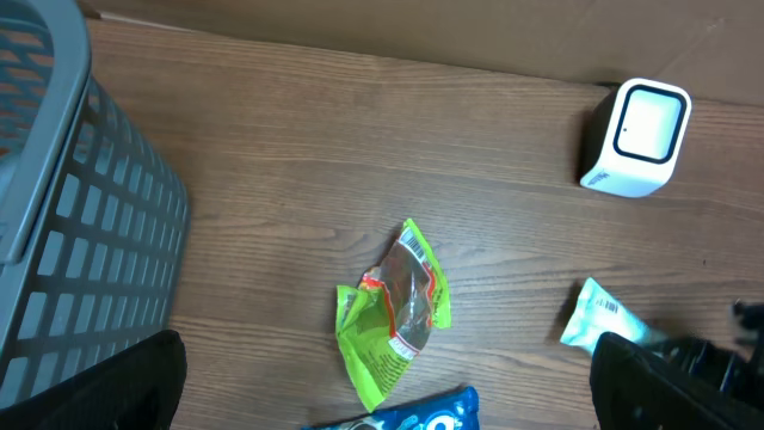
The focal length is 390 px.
**The basket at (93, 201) sideways from the fingers: how far in cm?**
20.3 to the left

**Is the green packet at (390, 309) less than 20cm away from the gripper tips or not? True or false?**
False.

**How deep is the basket relative to the fingertips, in the gripper's pointing direction in cm? Number only.**
17.4

